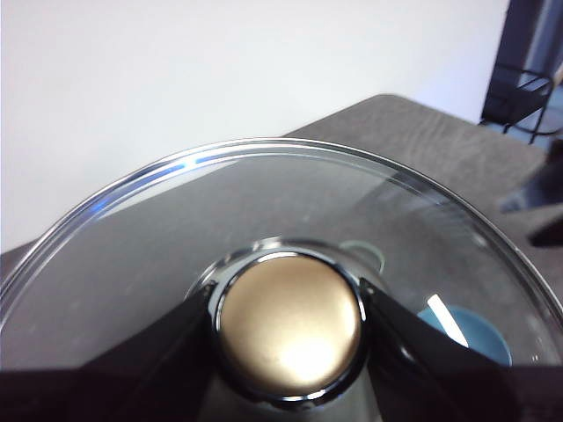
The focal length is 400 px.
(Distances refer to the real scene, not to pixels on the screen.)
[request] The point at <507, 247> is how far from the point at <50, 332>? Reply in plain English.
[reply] I'd say 18.8 cm.
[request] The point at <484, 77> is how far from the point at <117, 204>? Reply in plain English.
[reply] I'd say 164.3 cm.
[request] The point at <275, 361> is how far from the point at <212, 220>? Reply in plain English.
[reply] I'd say 11.2 cm.
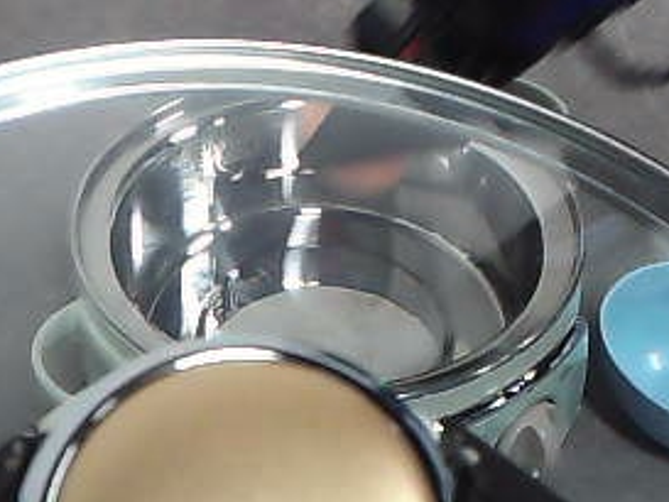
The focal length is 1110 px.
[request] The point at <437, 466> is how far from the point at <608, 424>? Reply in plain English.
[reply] I'd say 50.1 cm.
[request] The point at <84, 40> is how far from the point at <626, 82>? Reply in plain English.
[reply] I'd say 40.1 cm.
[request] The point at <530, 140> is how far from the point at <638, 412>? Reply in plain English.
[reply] I'd say 38.6 cm.
